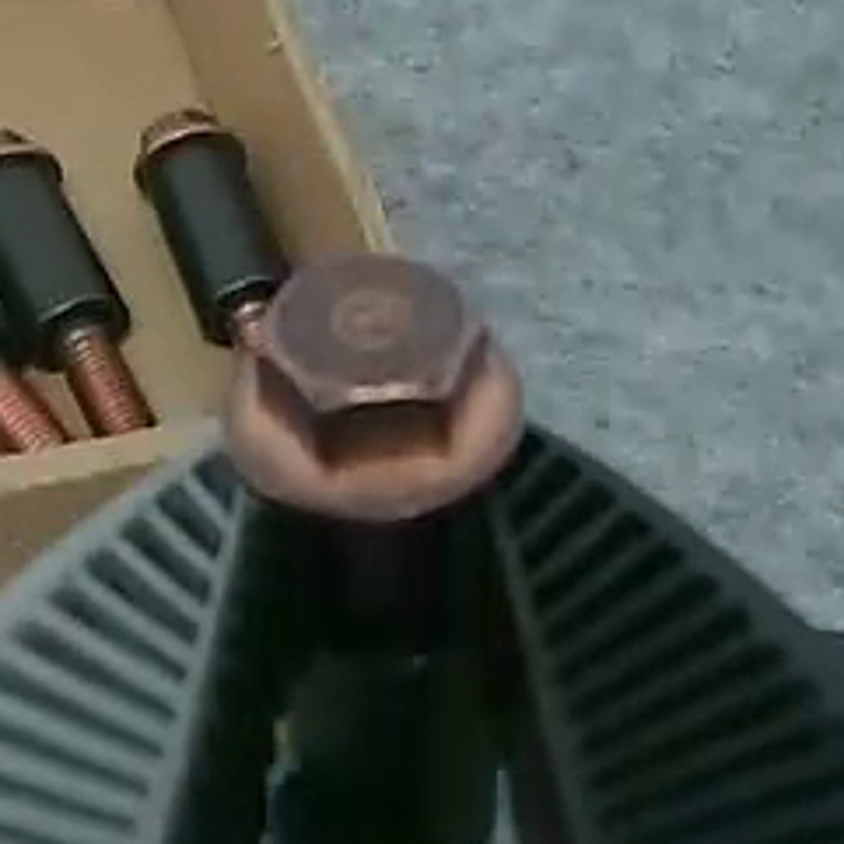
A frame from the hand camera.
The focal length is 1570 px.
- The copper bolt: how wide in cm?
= 2.0
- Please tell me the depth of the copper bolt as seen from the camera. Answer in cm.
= 11.5
